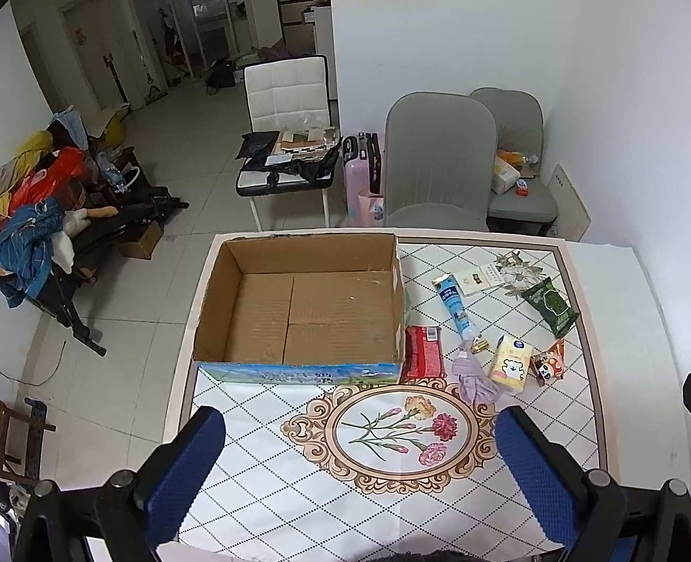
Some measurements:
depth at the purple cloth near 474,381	506 millimetres
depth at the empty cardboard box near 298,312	644 millimetres
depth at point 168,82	3673 millimetres
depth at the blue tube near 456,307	617 millimetres
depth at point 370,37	1079 millimetres
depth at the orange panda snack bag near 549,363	506 millimetres
